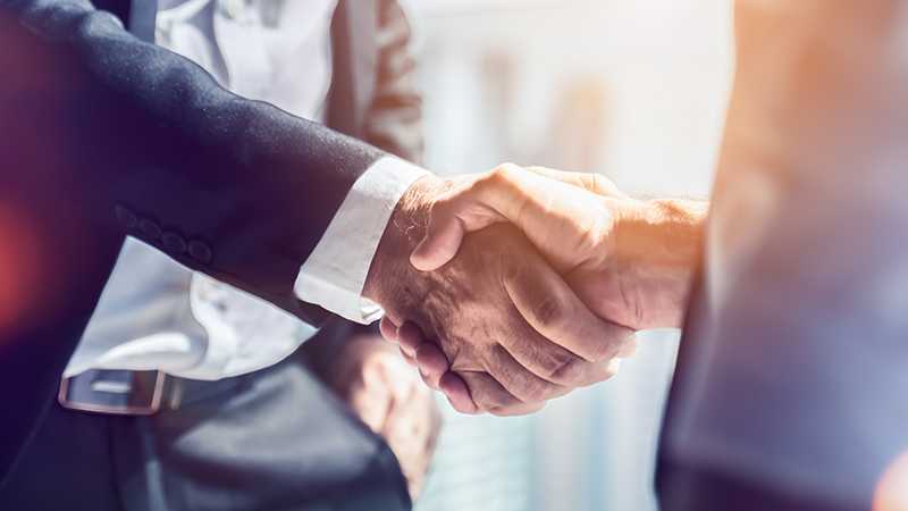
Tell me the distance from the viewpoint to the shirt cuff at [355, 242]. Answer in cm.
60.6 cm

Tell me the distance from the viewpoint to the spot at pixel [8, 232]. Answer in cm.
58.5 cm

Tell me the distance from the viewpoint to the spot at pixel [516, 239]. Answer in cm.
61.0 cm

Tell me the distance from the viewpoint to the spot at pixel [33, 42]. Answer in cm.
58.8 cm

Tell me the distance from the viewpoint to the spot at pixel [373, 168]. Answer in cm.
60.5 cm

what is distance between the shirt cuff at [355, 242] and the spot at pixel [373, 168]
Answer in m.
0.034 m

